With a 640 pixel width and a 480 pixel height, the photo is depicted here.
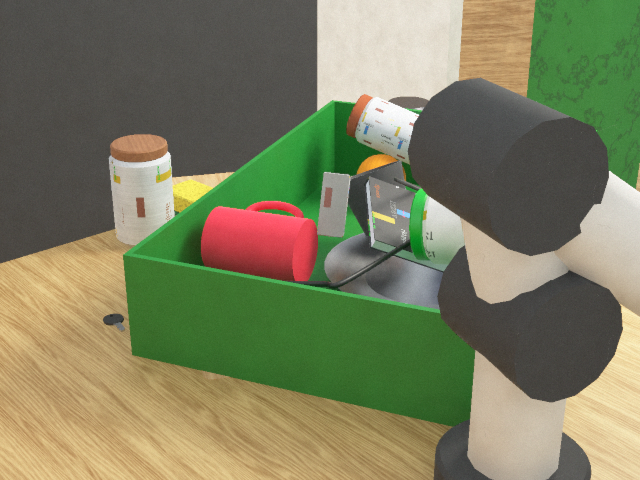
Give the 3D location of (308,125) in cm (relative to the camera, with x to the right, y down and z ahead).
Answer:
(-1.7, -16.6, 142.3)

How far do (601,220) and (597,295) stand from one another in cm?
6.5

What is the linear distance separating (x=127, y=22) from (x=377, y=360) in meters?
0.89

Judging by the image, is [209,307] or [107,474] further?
[209,307]

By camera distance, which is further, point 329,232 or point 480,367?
point 329,232

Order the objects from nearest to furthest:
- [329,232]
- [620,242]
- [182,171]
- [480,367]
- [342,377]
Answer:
[620,242], [480,367], [342,377], [329,232], [182,171]

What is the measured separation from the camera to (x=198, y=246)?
1.15 m

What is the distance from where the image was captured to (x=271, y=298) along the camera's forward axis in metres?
0.96

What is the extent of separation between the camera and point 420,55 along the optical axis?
326.2 cm

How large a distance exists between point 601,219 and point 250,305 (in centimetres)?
39.4

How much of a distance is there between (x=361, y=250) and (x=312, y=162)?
0.24 metres

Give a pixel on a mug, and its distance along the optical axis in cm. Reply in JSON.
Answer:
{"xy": [261, 241], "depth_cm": 108.9}

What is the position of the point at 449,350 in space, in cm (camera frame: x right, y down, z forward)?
(12.0, 10.2, 91.0)

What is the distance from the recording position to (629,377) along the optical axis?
1021 millimetres

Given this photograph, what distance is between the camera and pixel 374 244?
42.94 inches

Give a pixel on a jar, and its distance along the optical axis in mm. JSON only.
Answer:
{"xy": [140, 186], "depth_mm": 1268}

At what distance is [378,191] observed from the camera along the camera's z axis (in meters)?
1.16

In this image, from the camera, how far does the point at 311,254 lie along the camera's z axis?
1.13m

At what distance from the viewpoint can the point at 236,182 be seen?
122.5cm
